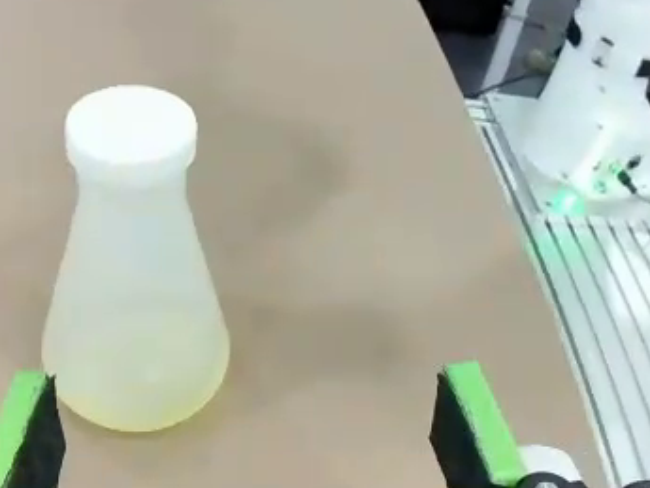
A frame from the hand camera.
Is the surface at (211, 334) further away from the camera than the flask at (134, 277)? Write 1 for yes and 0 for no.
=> 1
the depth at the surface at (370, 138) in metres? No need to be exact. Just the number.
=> 0.57
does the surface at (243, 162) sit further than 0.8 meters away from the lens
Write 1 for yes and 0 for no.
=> 0
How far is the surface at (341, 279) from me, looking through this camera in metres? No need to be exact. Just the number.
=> 0.45
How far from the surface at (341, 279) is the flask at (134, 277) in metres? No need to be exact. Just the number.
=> 0.19
